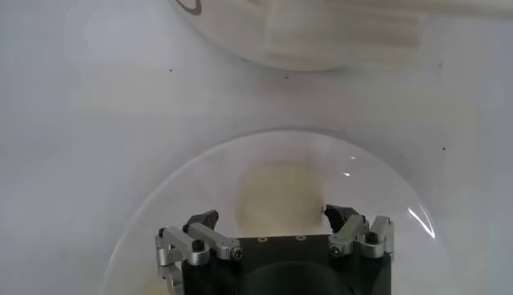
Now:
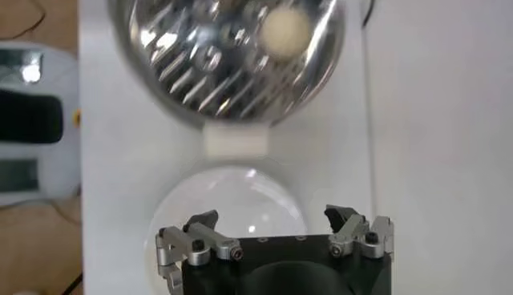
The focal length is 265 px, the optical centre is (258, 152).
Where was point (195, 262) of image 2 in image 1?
on the gripper
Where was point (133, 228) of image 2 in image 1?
[90, 249]
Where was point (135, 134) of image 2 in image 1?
[109, 51]
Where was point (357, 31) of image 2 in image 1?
out of view
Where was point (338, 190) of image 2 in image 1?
[499, 194]
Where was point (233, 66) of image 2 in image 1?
out of view
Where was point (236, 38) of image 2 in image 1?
out of view
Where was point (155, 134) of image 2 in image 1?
[149, 55]
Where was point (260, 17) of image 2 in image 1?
out of view
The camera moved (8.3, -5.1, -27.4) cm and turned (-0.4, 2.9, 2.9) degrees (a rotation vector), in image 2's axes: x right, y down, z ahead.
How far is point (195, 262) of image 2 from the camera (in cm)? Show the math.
Match in image 1: it moves with the camera, so can't triangulate
Depth by eye ≈ 14.1 cm
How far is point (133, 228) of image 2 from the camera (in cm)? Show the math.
Match in image 1: (90, 249)
Lens distortion: small
With the camera's turn undone = (90, 249) rotated by (0.4, -2.9, -2.9) degrees = (76, 259)
Shift in x = 76 − 133 = -57 px
Pixels from centre = 76 − 258 = -182 px
Depth = (focal length × move right − pixels from centre × move ahead) ÷ shift = (265 × 8.3 − (-182) × (-27.4)) ÷ (-57) = (2199.5 − 4986.8) ÷ (-57) = -2787.3 ÷ (-57) = 48.9 cm
